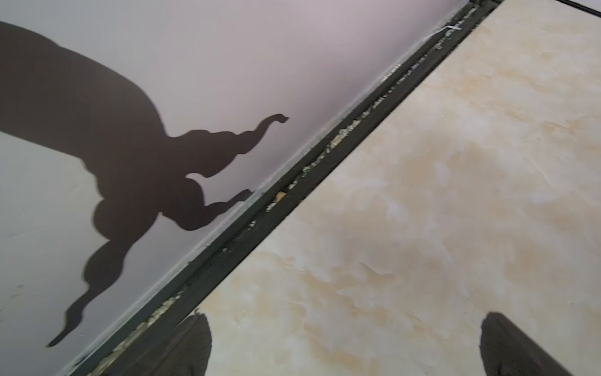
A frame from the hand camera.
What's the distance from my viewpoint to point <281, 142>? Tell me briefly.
Looks like 31.4 cm.
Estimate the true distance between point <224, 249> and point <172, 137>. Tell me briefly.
Roughly 11.6 cm in a straight line.
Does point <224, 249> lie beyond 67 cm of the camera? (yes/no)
No.
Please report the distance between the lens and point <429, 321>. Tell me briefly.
Maybe 20.3 cm.
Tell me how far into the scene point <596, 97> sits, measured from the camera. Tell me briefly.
Approximately 26.0 cm.
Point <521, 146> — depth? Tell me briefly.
Somewhere near 25.0 cm.
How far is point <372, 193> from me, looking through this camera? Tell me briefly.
Maybe 25.4 cm.
